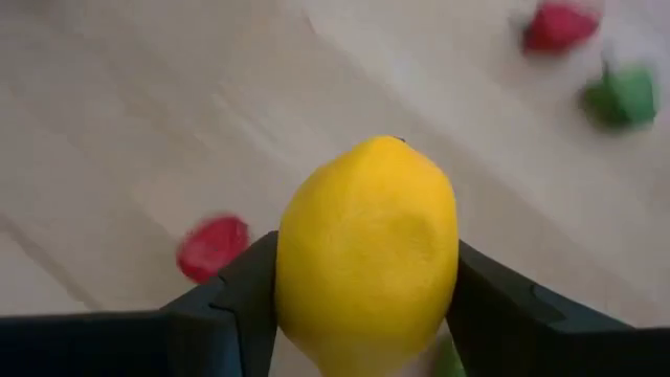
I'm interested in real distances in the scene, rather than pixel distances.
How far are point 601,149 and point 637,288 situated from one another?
80mm

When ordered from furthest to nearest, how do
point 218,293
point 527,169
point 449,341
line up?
point 527,169 → point 449,341 → point 218,293

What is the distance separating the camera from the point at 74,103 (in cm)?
18.8

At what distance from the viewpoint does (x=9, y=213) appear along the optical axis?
176 millimetres

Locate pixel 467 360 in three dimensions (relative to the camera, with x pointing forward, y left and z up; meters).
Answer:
(0.086, -0.033, -0.044)

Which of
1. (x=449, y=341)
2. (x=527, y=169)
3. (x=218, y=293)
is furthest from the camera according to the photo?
(x=527, y=169)

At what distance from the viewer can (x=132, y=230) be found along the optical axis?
177 millimetres

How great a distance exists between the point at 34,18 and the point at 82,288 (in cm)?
15.9

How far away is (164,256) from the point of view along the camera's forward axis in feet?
0.576

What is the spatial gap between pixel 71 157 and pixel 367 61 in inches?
6.85

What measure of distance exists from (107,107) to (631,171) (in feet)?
0.999

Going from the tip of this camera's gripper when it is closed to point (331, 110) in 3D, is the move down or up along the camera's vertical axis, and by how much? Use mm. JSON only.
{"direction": "up", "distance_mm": 64}

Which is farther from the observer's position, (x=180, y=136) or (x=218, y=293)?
(x=180, y=136)

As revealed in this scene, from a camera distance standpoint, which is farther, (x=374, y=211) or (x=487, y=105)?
(x=487, y=105)

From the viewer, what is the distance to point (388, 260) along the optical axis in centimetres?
7.7

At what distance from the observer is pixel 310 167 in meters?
0.188

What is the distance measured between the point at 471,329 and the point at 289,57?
0.567 feet

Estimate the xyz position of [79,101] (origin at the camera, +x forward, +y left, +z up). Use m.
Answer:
(0.189, 0.145, 0.050)

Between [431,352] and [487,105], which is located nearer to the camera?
[431,352]

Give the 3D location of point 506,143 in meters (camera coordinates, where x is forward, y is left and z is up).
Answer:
(0.196, -0.098, 0.027)

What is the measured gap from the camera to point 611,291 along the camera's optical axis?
0.603 ft

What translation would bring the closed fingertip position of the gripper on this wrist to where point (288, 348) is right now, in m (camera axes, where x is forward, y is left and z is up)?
(0.062, 0.035, -0.062)

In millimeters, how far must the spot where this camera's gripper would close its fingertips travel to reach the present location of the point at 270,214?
87

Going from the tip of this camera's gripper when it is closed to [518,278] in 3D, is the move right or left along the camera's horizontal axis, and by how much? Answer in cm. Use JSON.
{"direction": "right", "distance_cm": 3.1}

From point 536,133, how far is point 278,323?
0.611 feet

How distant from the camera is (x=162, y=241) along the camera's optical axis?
0.177 m

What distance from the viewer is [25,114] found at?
0.186 meters
